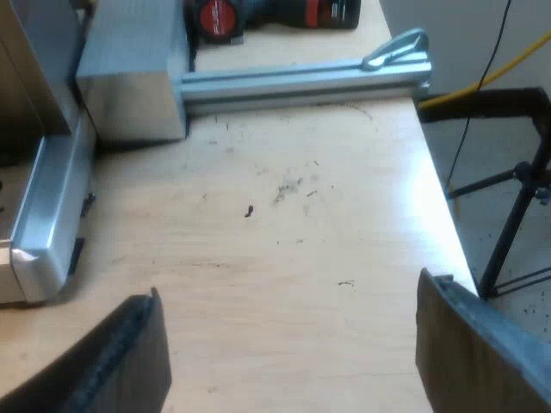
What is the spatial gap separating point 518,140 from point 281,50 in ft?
4.099

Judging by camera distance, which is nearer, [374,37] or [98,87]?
[98,87]

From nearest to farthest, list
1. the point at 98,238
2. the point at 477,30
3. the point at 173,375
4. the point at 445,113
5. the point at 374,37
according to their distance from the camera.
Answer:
the point at 173,375 → the point at 98,238 → the point at 374,37 → the point at 477,30 → the point at 445,113

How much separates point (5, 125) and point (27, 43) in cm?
8.0

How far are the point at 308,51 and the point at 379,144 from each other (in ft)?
0.532

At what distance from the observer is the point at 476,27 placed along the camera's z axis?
4.440 ft

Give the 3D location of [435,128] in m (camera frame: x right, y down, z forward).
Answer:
(0.477, -0.274, 1.661)

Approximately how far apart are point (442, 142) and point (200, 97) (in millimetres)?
1269

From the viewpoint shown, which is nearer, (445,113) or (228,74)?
(228,74)

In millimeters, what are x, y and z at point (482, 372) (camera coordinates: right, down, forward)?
(33, 26, 88)

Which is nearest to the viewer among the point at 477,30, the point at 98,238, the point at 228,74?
the point at 98,238

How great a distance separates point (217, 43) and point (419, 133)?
25.3cm

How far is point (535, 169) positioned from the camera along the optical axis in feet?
2.909

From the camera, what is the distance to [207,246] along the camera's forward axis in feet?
1.368

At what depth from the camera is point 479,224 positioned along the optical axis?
1458mm

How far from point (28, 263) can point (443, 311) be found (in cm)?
32.5

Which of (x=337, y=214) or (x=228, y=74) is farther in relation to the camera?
(x=228, y=74)

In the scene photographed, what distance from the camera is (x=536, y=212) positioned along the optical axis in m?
1.467

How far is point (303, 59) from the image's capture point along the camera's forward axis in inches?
22.24

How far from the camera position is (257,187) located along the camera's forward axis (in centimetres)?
45.4

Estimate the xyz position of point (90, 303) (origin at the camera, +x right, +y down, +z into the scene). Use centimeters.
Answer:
(-14.2, 6.5, 39.0)

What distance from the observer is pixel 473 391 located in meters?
0.092

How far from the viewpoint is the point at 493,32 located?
1366mm
